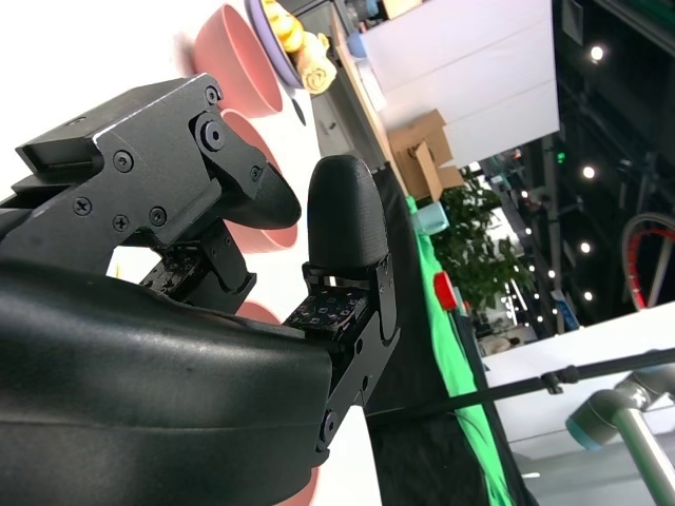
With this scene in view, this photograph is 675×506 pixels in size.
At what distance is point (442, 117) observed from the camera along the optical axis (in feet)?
7.154

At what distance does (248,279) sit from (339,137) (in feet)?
6.249

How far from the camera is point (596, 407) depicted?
126.3cm

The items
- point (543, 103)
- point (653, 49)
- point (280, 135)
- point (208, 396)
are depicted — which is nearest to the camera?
point (208, 396)

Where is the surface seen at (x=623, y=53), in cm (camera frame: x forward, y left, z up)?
(316.6, -218.6, 156.4)

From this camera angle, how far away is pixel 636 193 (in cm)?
373.7

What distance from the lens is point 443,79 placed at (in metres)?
2.091

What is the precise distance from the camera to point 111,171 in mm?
69

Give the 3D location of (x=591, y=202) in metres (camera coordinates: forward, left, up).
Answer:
(4.416, -2.688, 0.567)

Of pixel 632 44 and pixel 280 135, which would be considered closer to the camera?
pixel 280 135

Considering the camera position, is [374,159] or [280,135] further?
[374,159]

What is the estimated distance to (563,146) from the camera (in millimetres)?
4487

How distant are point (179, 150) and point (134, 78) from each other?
0.304 metres

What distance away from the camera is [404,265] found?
104.9cm

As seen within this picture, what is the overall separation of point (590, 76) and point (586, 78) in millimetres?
36

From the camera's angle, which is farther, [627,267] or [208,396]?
[627,267]

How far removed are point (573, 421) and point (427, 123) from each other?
4.949ft

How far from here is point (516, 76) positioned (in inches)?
84.04

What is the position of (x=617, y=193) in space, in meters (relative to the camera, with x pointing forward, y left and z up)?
(3.974, -2.678, 0.603)

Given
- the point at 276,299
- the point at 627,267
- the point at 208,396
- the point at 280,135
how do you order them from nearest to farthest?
the point at 208,396, the point at 276,299, the point at 280,135, the point at 627,267

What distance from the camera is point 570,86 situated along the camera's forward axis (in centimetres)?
392.1

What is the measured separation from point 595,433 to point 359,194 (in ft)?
4.903

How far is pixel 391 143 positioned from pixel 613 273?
354.9 cm
